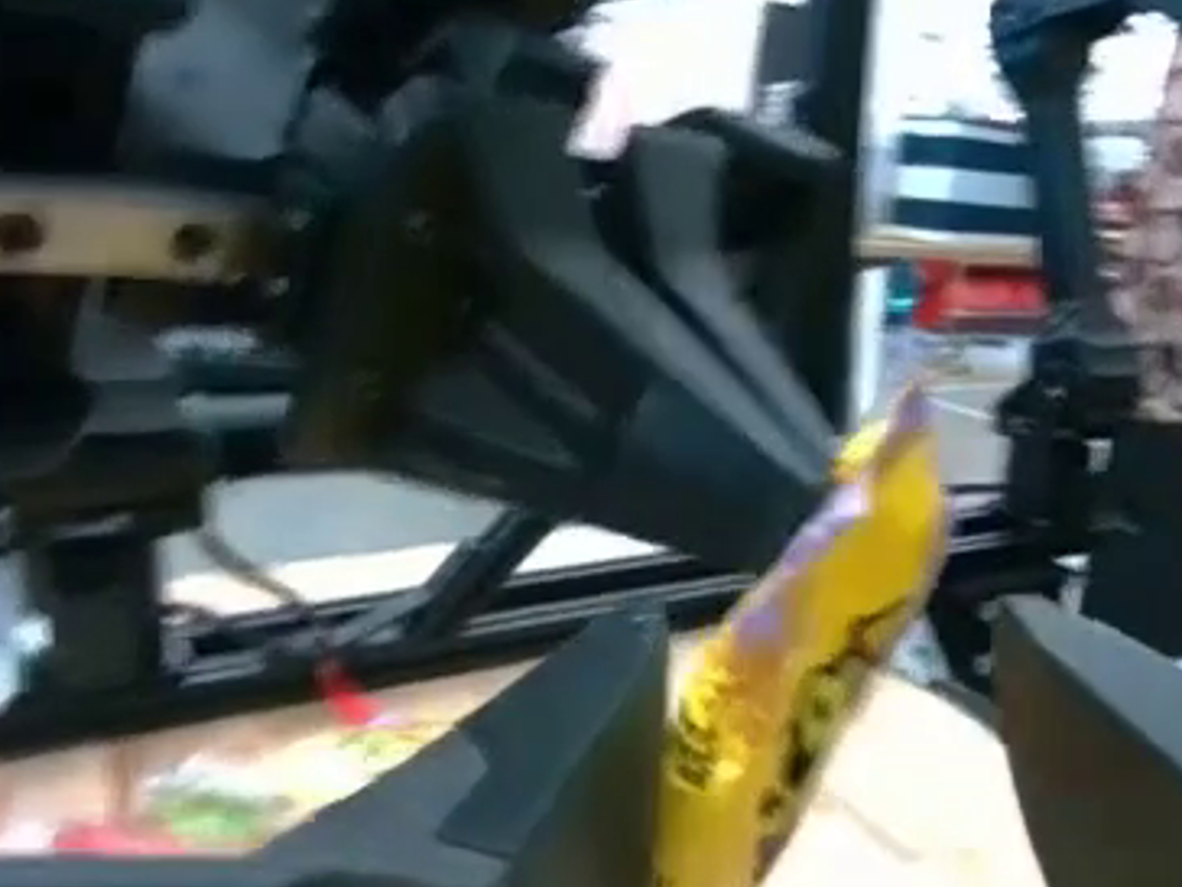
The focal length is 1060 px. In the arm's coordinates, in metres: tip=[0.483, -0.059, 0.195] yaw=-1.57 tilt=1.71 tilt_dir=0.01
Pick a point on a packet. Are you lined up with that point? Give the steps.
Packet: at (797, 674)
Going straight down, the gripper lands at: (837, 638)
Error right in the image ≈ -0.004 m
Error up in the image ≈ -0.006 m
Image right, in the arm's axes = (cos(yaw), sin(yaw)) = (cos(-1.57), sin(-1.57)) = (0.001, -1.000)
Image up, in the arm's axes = (-sin(yaw), cos(yaw)) = (1.000, 0.001)
Move = error right * image right + error up * image up = -0.004 * (0.001, -1.000) + (-0.006) * (1.000, 0.001) = (-0.006, 0.004) m
Target = tip + move = (0.483, -0.059) + (-0.006, 0.004) = (0.477, -0.055) m
Length of the move = sqrt((-0.006)^2 + 0.004^2) = 0.007 m
Lined up (within 0.02 m)? 0.007 < 0.02, so yes
